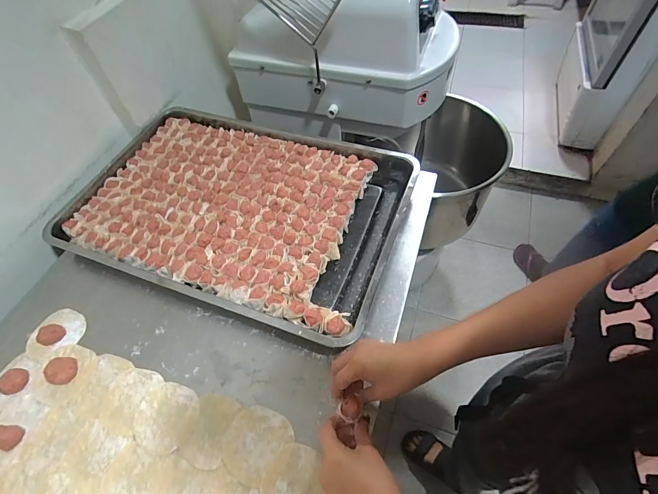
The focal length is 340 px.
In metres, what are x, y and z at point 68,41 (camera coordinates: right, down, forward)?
(-0.442, -0.349, 0.581)

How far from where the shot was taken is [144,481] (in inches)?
16.26

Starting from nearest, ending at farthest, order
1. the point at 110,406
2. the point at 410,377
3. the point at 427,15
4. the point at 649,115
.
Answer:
the point at 410,377, the point at 110,406, the point at 427,15, the point at 649,115

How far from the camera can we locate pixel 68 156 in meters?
0.637

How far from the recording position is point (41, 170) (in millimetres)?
599

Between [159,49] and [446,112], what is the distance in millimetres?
1021

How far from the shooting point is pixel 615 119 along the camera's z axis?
1424 mm

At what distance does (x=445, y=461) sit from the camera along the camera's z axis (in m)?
1.038

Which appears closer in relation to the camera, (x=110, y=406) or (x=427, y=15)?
(x=110, y=406)

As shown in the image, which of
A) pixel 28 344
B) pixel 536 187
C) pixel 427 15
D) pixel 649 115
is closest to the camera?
pixel 28 344

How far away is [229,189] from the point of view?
2.109 ft

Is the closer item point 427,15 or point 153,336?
point 153,336

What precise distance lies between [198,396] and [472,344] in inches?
14.13

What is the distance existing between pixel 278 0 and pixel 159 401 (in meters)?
0.743

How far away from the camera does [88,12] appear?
1.988ft

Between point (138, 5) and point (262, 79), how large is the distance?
0.283m

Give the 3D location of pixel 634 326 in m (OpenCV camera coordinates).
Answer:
(0.165, 0.043, 0.186)

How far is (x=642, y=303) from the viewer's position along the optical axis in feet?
0.613

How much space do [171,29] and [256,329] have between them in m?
0.689

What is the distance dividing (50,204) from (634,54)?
1.828 metres

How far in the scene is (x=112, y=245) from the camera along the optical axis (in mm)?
582

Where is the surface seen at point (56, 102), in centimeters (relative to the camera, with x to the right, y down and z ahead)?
(-48.2, -25.5, 60.6)

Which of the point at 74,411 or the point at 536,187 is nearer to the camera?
the point at 74,411
